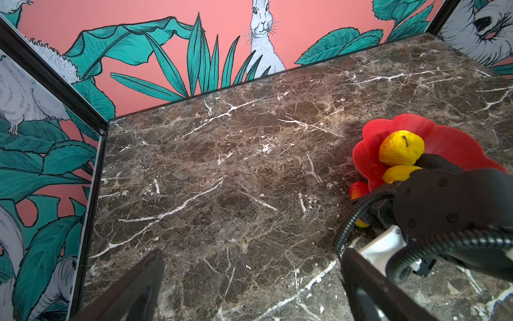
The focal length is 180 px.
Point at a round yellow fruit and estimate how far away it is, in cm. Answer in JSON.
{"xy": [401, 148], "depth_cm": 32.2}
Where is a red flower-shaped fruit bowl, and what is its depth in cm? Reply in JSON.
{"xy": [447, 142], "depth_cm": 35.7}
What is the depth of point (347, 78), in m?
0.561
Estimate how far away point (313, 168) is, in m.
0.409
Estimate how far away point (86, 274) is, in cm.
33.5
